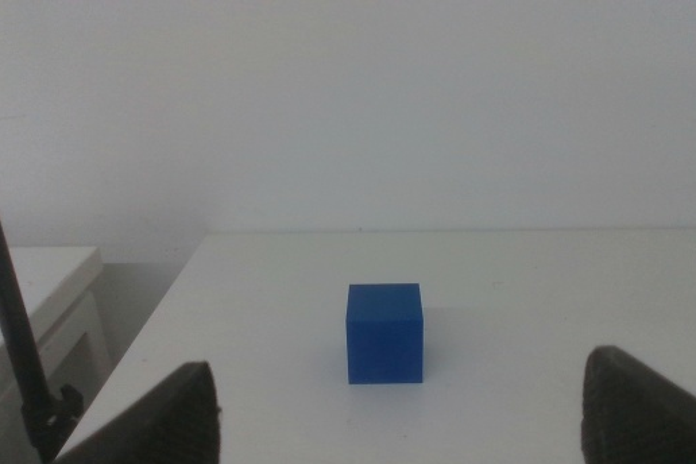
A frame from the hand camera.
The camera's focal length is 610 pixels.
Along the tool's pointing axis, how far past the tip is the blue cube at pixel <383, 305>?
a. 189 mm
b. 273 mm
b. 273 mm
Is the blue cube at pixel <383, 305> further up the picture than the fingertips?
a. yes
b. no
a. yes
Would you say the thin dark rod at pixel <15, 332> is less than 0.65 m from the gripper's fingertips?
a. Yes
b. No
a. Yes
